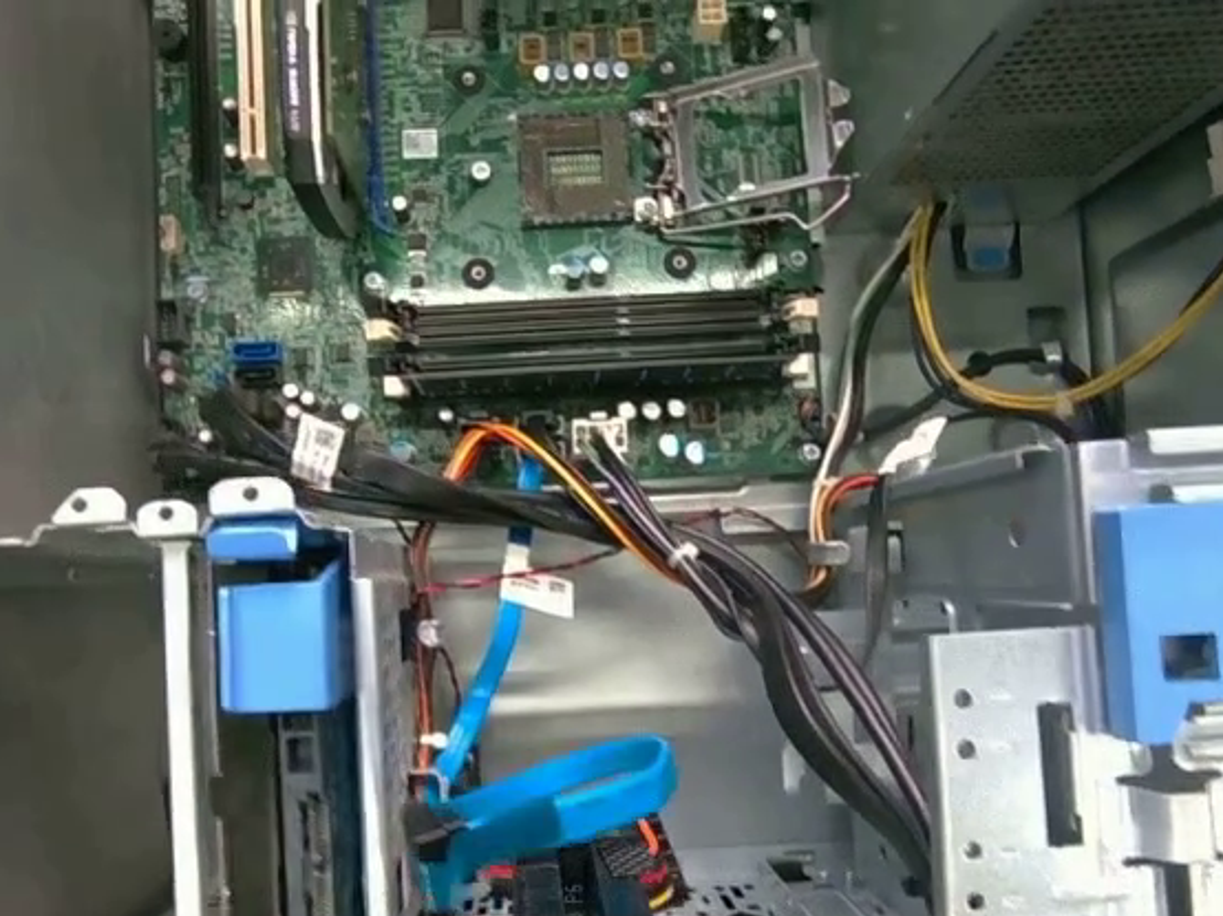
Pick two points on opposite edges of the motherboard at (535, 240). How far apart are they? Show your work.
Actual size ≈ 24.4 cm
Edges: (159, 236), (817, 244)
Size in the image = √((817 − 159)² + (244 − 236)²) = 658 px
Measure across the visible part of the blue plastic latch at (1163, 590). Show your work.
Actual size ≈ 4.5 cm
Edges: (1161, 504), (1169, 742)
Size in the image = √((1169 − 1161)² + (742 − 504)²) = 238 px
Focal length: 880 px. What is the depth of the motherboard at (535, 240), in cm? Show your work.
Distance from the camera = focal length × actual size / size in the image = 880 × 24.4 / 658 = 32.6 cm
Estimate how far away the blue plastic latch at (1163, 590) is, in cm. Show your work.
Distance from the camera = focal length × actual size / size in the image = 880 × 4.5 / 238 = 16.6 cm
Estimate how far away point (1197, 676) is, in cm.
16.8
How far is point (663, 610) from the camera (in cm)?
33.8
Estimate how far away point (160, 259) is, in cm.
32.7
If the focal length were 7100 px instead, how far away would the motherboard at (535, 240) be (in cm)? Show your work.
Distance from the camera = focal length × actual size / size in the image = 7100 × 24.4 / 658 = 263.3 cm
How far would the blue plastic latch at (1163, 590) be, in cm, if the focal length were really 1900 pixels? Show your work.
Distance from the camera = focal length × actual size / size in the image = 1900 × 4.5 / 238 = 35.9 cm
